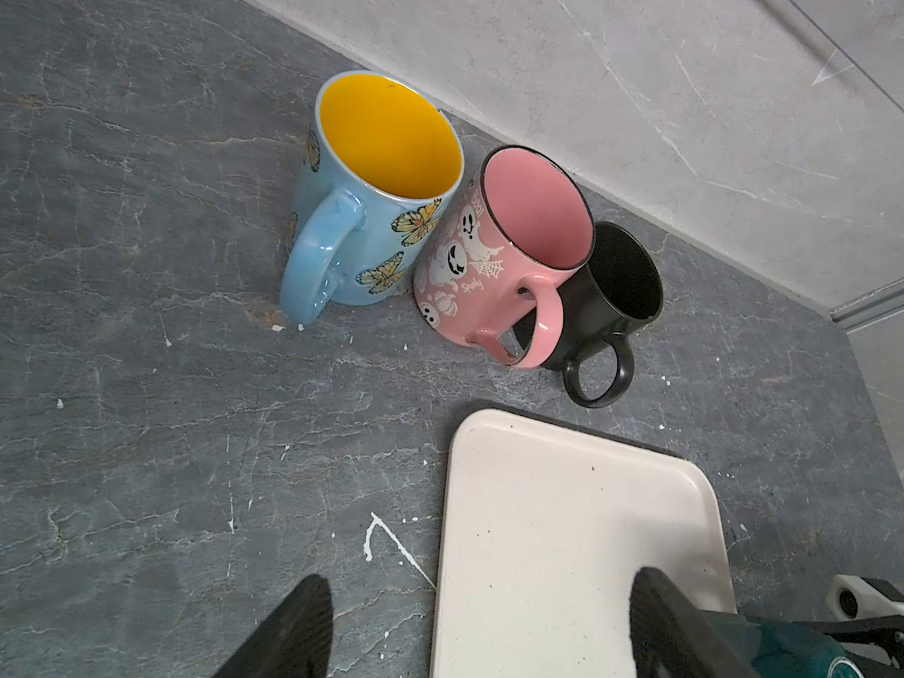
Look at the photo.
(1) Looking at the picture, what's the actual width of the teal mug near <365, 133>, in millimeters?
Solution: approximately 82 millimetres
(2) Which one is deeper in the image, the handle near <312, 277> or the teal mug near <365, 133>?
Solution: the teal mug
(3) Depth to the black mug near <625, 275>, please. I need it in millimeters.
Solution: approximately 372 millimetres
